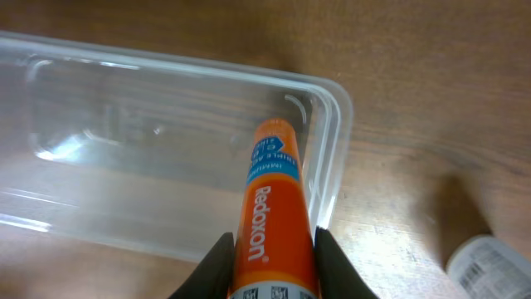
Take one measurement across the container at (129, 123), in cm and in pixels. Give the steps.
Real size ~ 22.2 cm
Edge pixels: (151, 253), (179, 56)
Size in pixels = sqrt((179 - 151)**2 + (253 - 56)**2) = 199 px
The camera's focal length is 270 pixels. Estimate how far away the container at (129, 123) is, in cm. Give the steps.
Distance from the camera = focal length * real size / size in pixels = 270 * 22.2 / 199 = 30.1 cm
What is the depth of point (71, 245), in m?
0.32
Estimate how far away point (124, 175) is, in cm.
29.3
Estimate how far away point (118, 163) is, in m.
0.29
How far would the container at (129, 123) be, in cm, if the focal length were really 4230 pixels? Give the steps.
Distance from the camera = focal length * real size / size in pixels = 4230 * 22.2 / 199 = 471.9 cm
